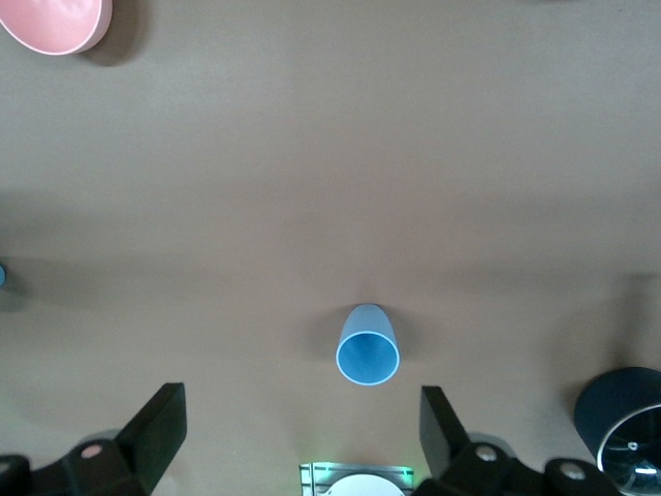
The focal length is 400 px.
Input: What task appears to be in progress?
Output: Possibly picking up or arranging containers.
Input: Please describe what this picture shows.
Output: The picture shows a pale grey-beige surface with several containers resting on it, viewed from above past the dark jaws of a gripper.
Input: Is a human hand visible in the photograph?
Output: No, none is visible.
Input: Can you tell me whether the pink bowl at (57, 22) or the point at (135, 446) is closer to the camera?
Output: point at (135, 446)
